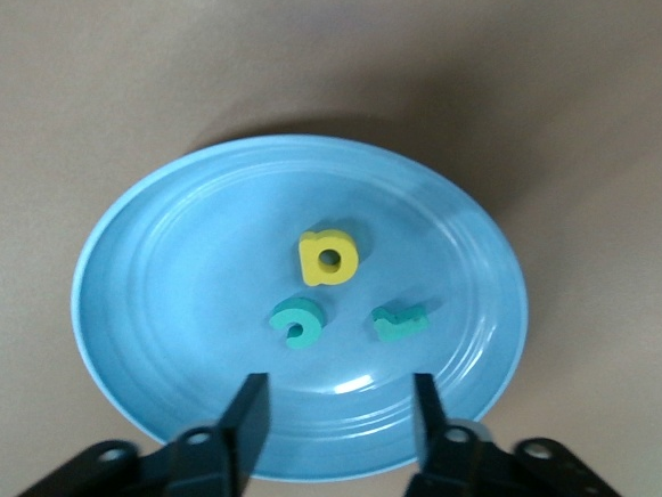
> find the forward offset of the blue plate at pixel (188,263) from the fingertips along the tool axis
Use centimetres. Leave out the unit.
3.2
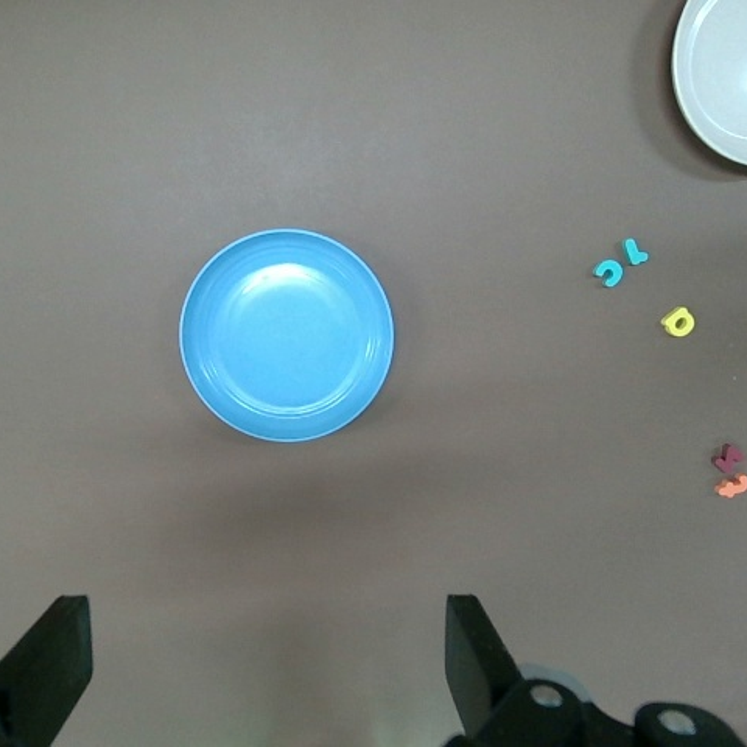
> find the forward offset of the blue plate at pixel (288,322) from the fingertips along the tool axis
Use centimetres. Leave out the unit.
41.6
